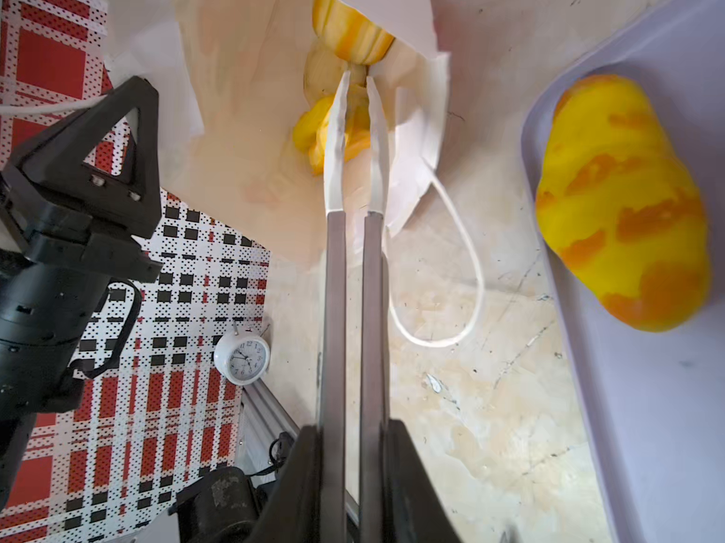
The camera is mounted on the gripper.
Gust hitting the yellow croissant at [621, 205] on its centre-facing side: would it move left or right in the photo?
right

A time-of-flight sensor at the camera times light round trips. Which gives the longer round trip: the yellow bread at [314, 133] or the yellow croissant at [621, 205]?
the yellow bread

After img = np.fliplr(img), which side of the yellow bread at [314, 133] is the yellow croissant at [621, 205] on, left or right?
left

